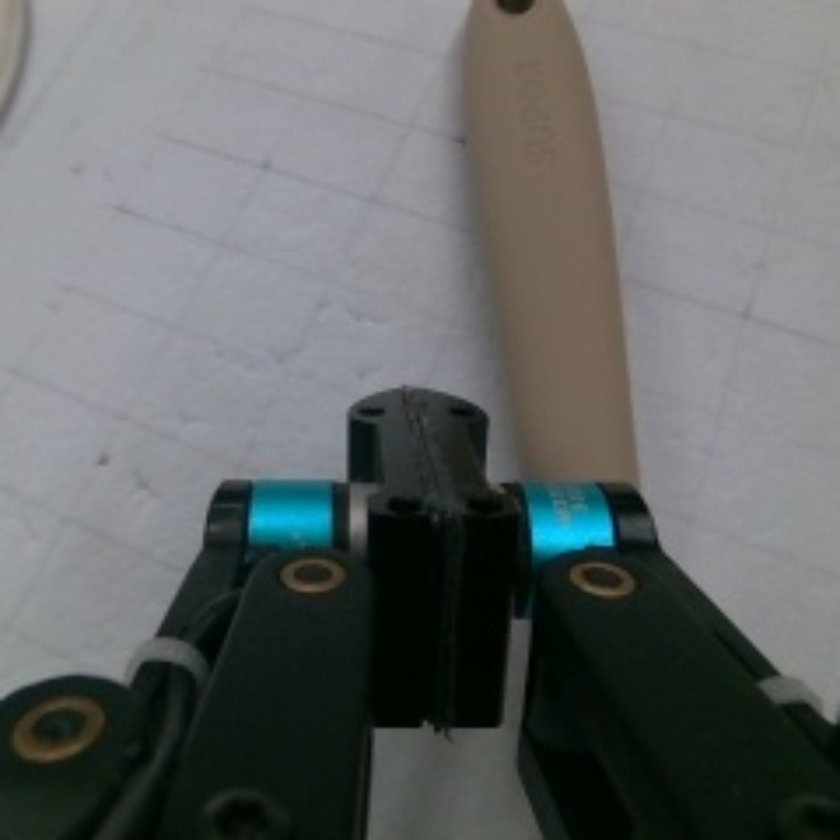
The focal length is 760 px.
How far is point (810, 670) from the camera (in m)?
0.111
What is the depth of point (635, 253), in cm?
13.9
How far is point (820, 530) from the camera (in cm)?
11.8
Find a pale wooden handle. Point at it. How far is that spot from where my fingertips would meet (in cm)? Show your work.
Where the fingertips would meet: pixel (401, 470), depth: about 11.4 cm
Pale wooden handle: pixel (533, 145), depth: about 13.0 cm
Ahead = object depth - fingertip depth = 13.0 - 11.4 = 1.6 cm
Right of the fingertips: about 2.4 cm
Down from the fingertips: about -5.5 cm
Straight-line distance = sqrt(ahead^2 + right^2 + down^2) = sqrt(1.6^2 + 2.4^2 + (-5.5)^2) = 6.2 cm
